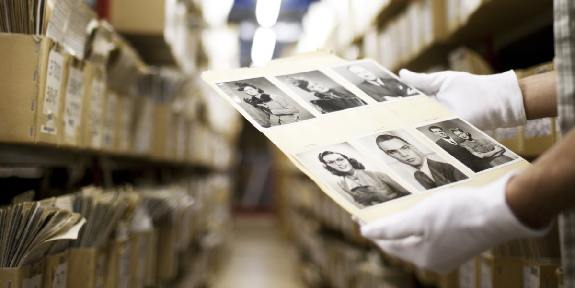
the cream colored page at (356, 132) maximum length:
377 mm.
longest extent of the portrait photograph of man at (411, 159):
123 mm.
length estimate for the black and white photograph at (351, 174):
120 mm.
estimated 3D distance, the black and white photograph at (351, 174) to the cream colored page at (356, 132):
76 mm.
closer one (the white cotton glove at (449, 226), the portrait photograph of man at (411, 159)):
The white cotton glove.
